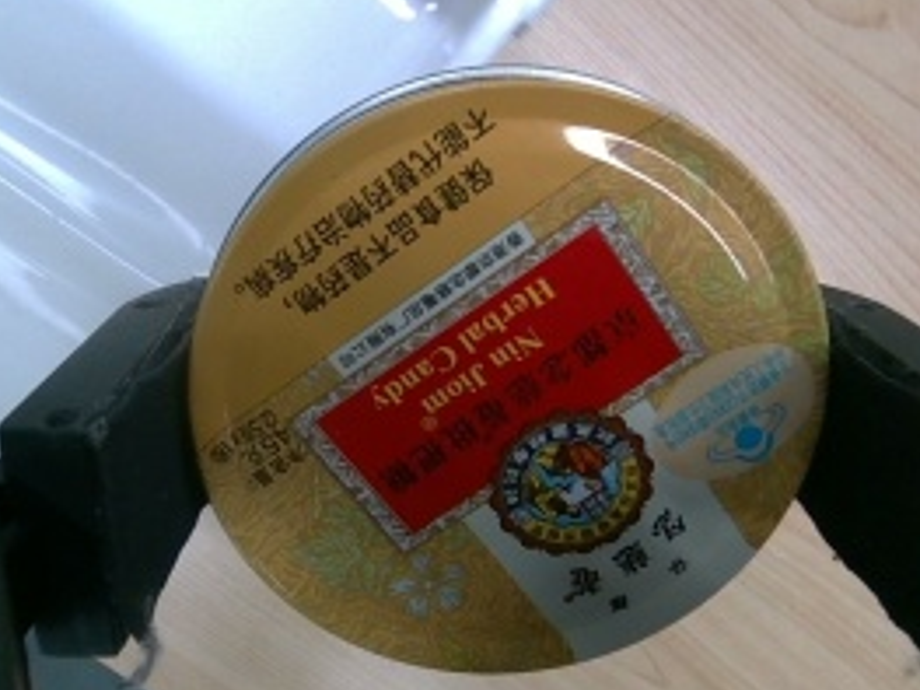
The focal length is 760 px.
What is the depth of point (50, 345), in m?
0.248
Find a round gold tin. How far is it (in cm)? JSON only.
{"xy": [508, 362], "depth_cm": 7.8}
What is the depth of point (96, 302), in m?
0.246
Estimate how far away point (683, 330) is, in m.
0.078
